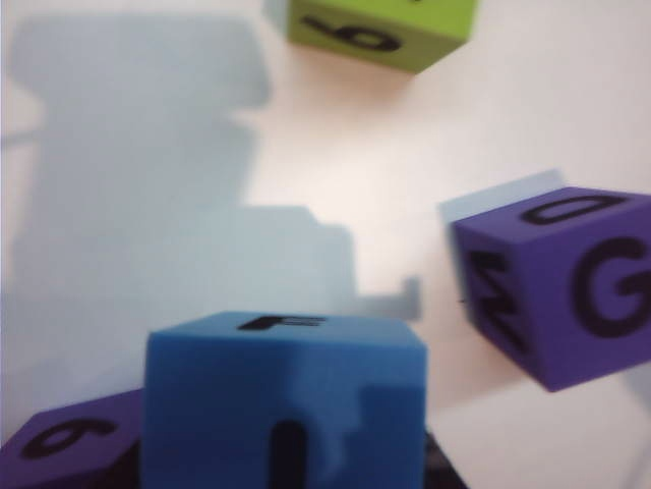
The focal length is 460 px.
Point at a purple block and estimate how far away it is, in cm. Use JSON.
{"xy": [556, 262], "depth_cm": 13.7}
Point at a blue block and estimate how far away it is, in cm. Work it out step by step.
Location: (260, 401)
Opposite edges: (145, 400), (424, 400)
Apparent size = 424 − 145 = 279 px
Physical size ≈ 4.7 cm
Depth = focal length × physical size / apparent size = 460 × 4.7 / 279 = 7.7 cm
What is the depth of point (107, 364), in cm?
17.9
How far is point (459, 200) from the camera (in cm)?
18.3
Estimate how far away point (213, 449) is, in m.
0.08
